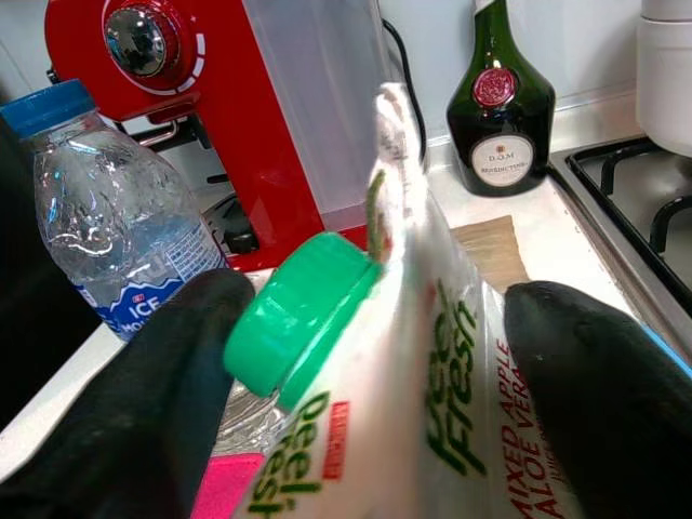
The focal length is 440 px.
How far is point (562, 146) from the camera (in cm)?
44.6
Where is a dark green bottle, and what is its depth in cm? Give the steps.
Position in the image: (501, 114)
Edge pixels: (490, 196), (510, 28)
Size in pixels = √((510 - 490)² + (196 - 28)²) = 169 px
Actual size ≈ 14.1 cm
Distance from the camera = focal length · actual size / size in pixels = 440 · 14.1 / 169 = 36.7 cm
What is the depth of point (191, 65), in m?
0.288
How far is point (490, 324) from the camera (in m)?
0.093
